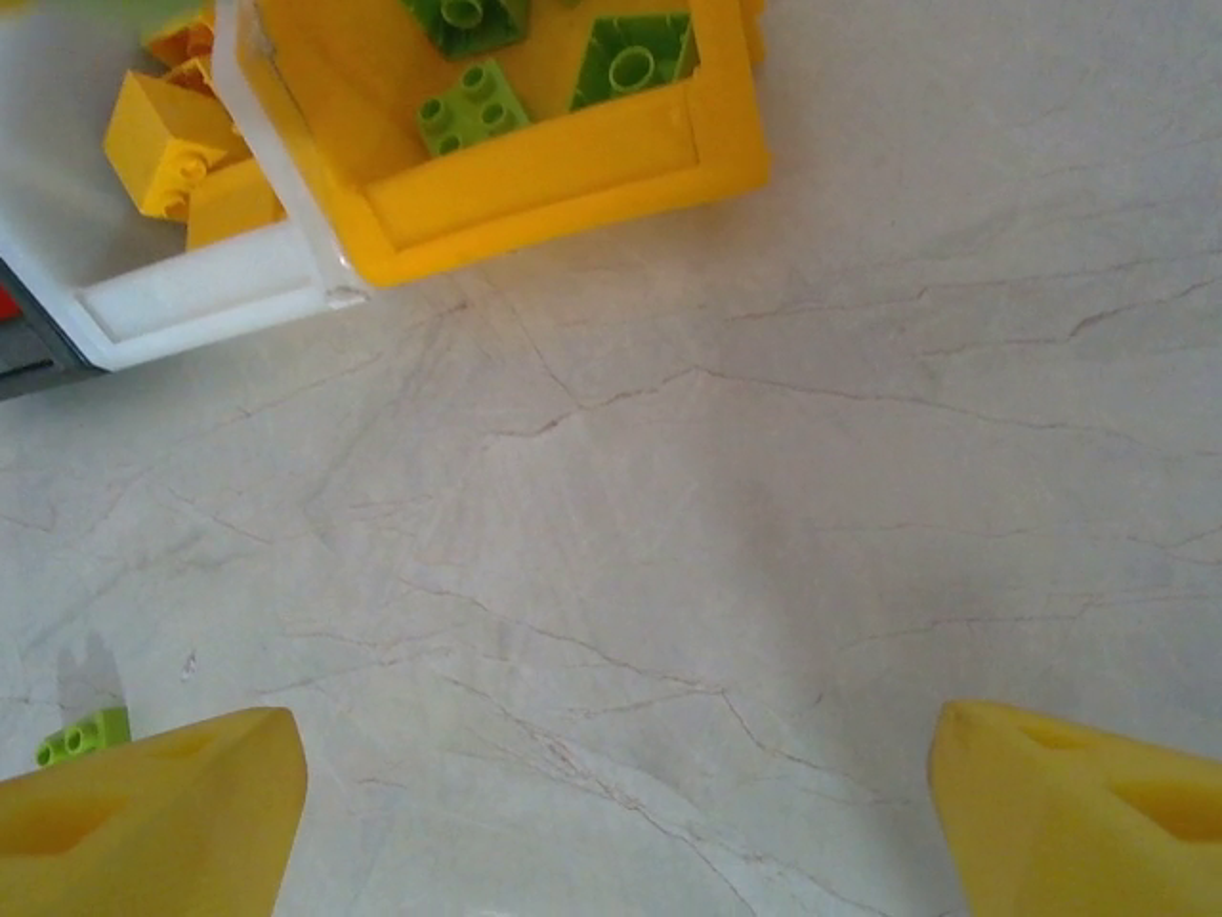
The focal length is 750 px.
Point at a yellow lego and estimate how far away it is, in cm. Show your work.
Position in the image: (172, 134)
Opposite edges: (151, 214), (195, 92)
Apparent span = sqrt((195 - 151)**2 + (214 - 92)**2) = 130 px
Actual span ~ 4.6 cm
Depth = focal length * actual span / apparent span = 750 * 4.6 / 130 = 26.5 cm
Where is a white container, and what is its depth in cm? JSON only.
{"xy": [134, 297], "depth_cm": 24.5}
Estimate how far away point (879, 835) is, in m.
0.169
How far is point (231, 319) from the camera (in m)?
0.239
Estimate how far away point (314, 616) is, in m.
0.244
